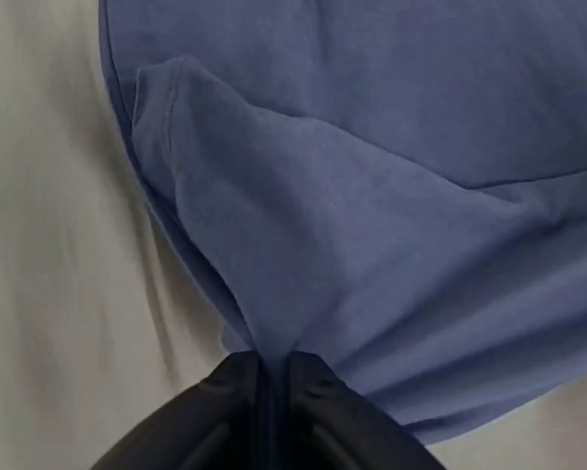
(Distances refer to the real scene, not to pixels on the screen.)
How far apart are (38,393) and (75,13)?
198mm

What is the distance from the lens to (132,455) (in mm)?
67

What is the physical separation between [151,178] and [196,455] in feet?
0.431

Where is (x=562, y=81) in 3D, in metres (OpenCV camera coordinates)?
(0.198, -0.105, 0.259)

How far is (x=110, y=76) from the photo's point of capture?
19.2cm

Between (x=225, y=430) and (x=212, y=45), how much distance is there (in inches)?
7.43

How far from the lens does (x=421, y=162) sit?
229 millimetres

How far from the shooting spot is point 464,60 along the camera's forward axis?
0.806 feet

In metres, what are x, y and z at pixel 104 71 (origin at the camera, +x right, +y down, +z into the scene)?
(-0.096, -0.081, 0.192)

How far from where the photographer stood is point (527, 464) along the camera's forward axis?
8.92 inches

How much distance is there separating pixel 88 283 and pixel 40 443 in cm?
8.1

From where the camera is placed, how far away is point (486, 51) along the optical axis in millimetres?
250

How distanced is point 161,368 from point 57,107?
13.6 centimetres

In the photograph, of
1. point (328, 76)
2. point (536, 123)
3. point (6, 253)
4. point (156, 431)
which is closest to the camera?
point (156, 431)

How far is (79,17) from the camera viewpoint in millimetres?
195

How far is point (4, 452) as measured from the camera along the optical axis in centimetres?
15.7

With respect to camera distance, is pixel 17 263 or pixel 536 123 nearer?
pixel 17 263

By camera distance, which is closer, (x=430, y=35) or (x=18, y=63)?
(x=18, y=63)

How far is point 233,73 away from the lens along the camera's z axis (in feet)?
0.675

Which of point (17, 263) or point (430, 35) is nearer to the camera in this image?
point (17, 263)

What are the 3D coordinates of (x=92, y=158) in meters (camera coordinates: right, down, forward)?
(-0.095, -0.034, 0.186)

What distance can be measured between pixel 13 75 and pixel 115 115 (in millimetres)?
67

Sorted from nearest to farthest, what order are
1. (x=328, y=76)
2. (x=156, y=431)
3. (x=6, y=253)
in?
(x=156, y=431) → (x=6, y=253) → (x=328, y=76)
